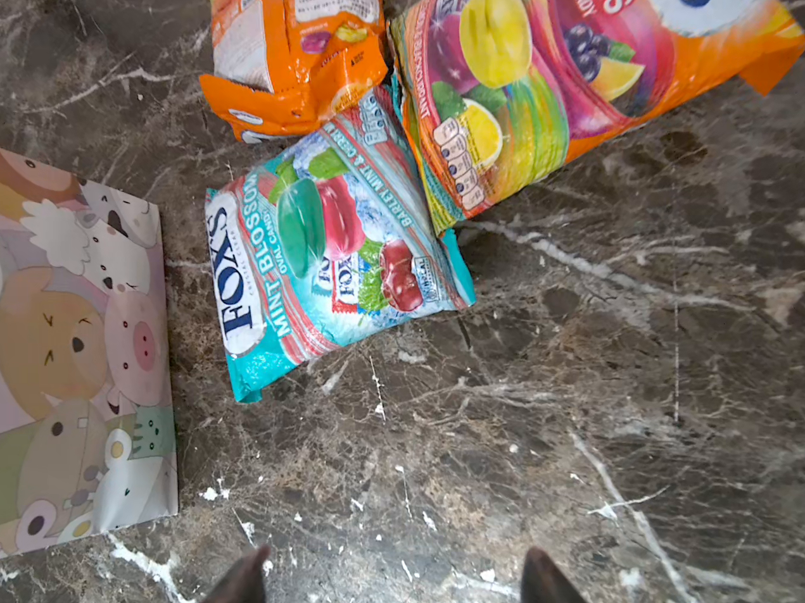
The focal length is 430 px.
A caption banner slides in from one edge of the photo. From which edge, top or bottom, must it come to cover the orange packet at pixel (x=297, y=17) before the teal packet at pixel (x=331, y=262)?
top
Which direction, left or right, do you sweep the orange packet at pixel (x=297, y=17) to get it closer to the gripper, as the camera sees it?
right
